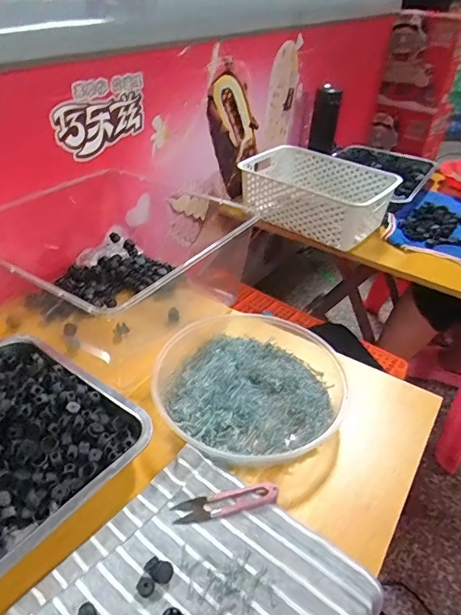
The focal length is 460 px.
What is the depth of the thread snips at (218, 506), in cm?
44.0
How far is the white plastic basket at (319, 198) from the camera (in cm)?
103.3
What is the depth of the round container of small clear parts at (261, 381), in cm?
55.2
